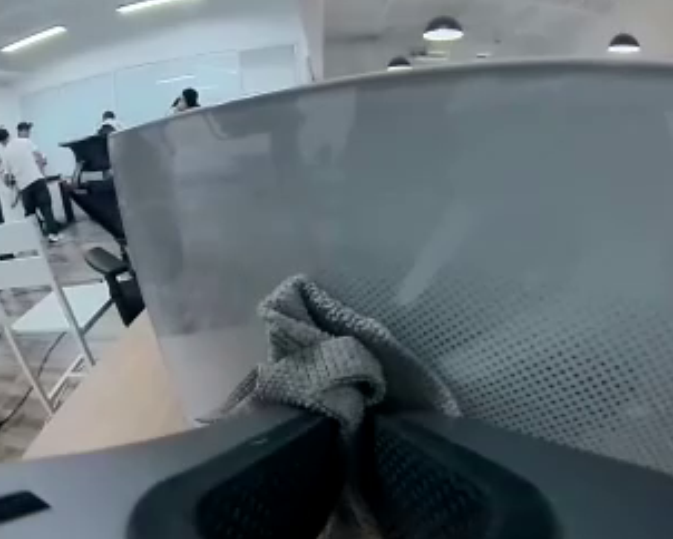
> Can the camera see the crumpled grey knitted cloth right now? (Y/N)
Y
> Relative to the camera, is the spot at pixel (232, 190) farther off than the spot at pixel (591, 1)? (Y/N)
N
> What depth does the camera see the spot at pixel (235, 194) at?
133 millimetres
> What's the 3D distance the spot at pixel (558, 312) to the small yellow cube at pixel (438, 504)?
Not in the image
